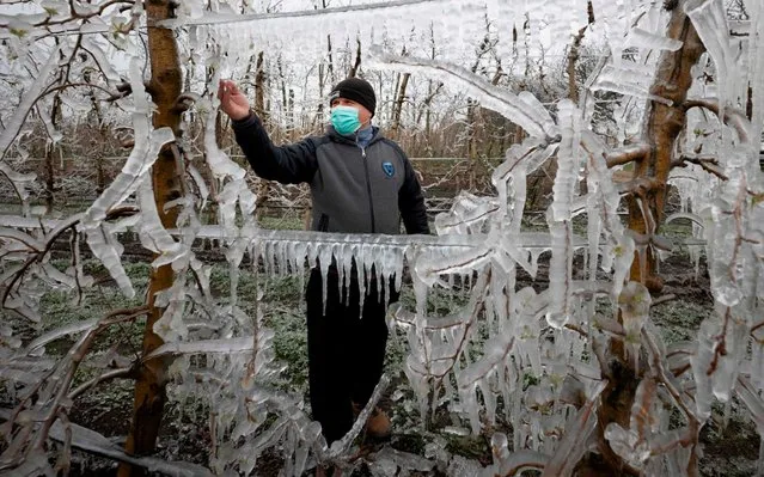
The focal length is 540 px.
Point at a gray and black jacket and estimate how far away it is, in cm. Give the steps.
Position in the image: (341, 179)
Edges: (233, 129), (425, 213)
Apparent span = sqrt((425 - 233)^2 + (213 - 129)^2) = 210 px
True span: about 101.1 cm
Depth = focal length * true span / apparent span = 540 * 101.1 / 210 = 260.0 cm
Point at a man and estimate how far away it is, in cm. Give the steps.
Position in the image: (347, 207)
Edges: (332, 92), (368, 433)
Apparent span = sqrt((368 - 332)^2 + (433 - 92)^2) = 343 px
True span: about 166.6 cm
Depth = focal length * true span / apparent span = 540 * 166.6 / 343 = 262.3 cm
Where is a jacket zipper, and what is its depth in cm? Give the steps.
Position in the image: (368, 190)
Edges: (362, 147), (374, 232)
Apparent span = sqrt((374 - 362)^2 + (232 - 147)^2) = 86 px
True span: about 41.7 cm
Depth = focal length * true span / apparent span = 540 * 41.7 / 86 = 261.8 cm
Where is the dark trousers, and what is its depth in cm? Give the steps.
Position in the image: (343, 348)
Edges: (337, 439), (354, 267)
Apparent span = sqrt((354 - 337)^2 + (439 - 267)^2) = 173 px
True span: about 84.1 cm
Depth = focal length * true span / apparent span = 540 * 84.1 / 173 = 262.5 cm
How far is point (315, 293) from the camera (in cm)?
259.3
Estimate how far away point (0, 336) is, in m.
2.149
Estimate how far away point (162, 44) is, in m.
1.916
